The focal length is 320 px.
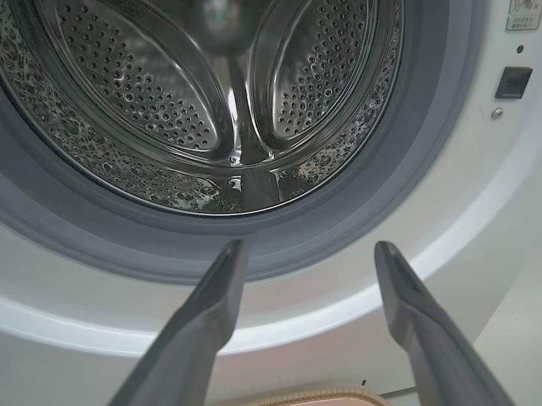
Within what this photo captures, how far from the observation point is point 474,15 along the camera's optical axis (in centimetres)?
15.6

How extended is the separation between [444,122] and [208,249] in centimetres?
20.0

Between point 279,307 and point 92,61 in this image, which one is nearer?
point 279,307

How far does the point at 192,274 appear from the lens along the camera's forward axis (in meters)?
0.259

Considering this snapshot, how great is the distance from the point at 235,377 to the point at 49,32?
47.9 cm

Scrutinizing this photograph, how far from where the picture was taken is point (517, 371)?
0.458 metres

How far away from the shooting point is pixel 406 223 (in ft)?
0.822

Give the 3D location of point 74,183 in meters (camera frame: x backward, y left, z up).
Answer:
(-0.248, 0.140, 0.014)

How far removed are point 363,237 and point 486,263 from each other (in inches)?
4.91

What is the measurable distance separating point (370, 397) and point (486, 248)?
0.193 m

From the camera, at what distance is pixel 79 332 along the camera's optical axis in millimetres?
270

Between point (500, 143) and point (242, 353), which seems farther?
point (242, 353)

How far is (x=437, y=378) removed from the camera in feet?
0.169

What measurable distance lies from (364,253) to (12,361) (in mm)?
293

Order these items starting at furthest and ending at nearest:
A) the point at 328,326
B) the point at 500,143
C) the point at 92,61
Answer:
the point at 92,61, the point at 328,326, the point at 500,143

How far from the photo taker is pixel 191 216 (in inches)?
11.74

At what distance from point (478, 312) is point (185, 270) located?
1.006 ft

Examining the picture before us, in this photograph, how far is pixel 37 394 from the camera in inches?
12.04

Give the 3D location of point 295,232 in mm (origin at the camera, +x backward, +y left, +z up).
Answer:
(-259, -21, -25)

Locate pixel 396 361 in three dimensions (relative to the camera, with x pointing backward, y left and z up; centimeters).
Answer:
(-35.9, -14.8, -18.9)

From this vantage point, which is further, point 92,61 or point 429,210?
point 92,61

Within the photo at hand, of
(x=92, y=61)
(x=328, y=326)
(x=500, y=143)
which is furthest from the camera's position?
(x=92, y=61)

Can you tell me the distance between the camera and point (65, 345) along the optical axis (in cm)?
26.3
